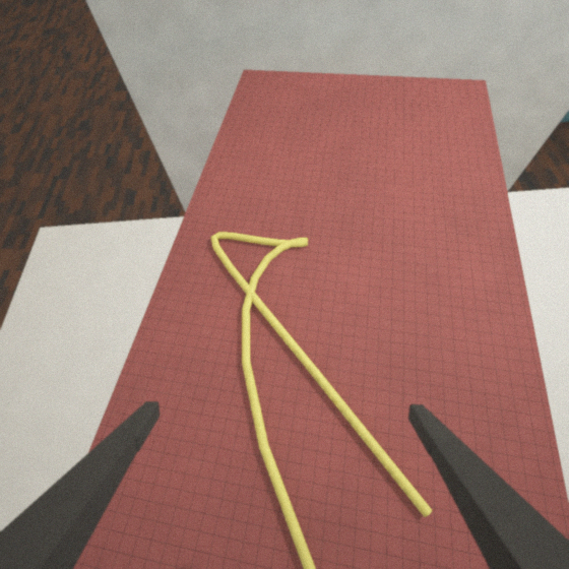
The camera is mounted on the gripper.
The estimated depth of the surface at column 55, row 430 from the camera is two hundred thirty-four millimetres.
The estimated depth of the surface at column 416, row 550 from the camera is one hundred ninety-two millimetres.
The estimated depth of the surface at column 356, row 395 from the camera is two hundred thirty-five millimetres.
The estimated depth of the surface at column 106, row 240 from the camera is three hundred fifteen millimetres.
